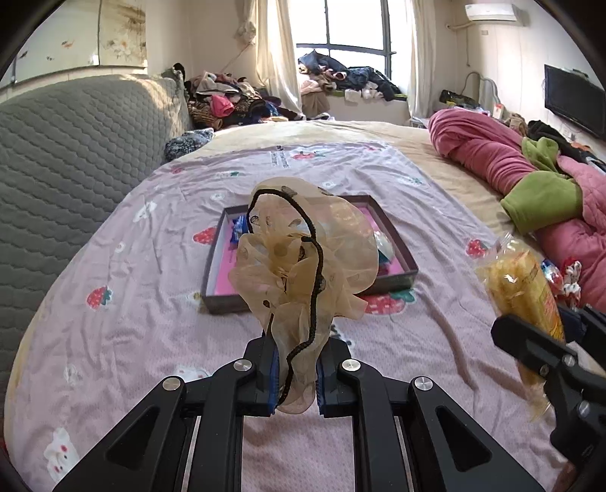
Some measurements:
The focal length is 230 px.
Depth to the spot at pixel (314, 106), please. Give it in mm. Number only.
2239
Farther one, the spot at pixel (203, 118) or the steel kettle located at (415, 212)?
Steel kettle not found
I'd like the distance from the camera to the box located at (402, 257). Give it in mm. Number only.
348
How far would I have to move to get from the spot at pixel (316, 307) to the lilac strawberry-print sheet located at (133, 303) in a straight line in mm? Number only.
351
